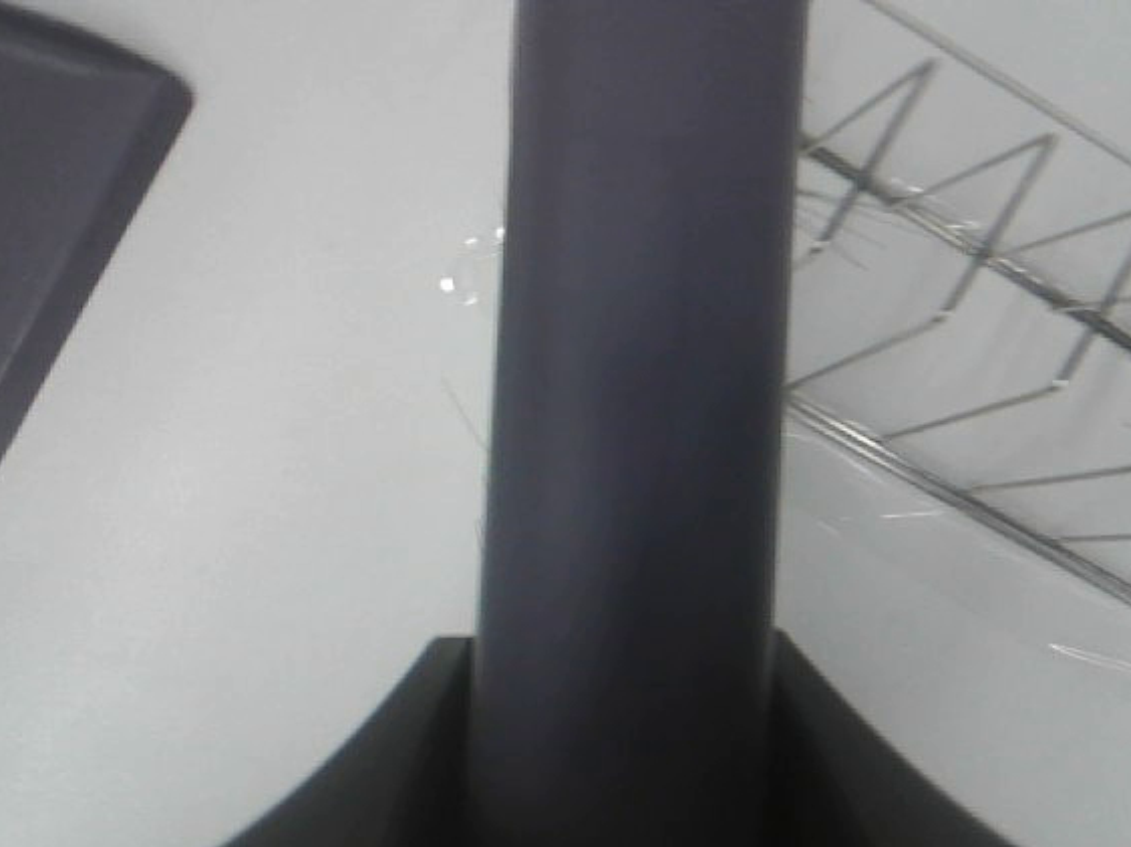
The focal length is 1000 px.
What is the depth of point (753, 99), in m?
0.090
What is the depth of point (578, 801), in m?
0.085
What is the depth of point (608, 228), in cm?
8.7
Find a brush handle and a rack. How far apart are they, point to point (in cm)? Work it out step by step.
Brush handle: at (632, 385), depth ≈ 8.6 cm
Rack: at (1025, 302), depth ≈ 34.8 cm
Gap in the image plane ≈ 14.9 cm
Depth gap = 34.8 − 8.6 = 26.2 cm
Total distance = √(gap in the image plane² + depth gap²) = √(14.9² + 26.2²) = 30.1 cm
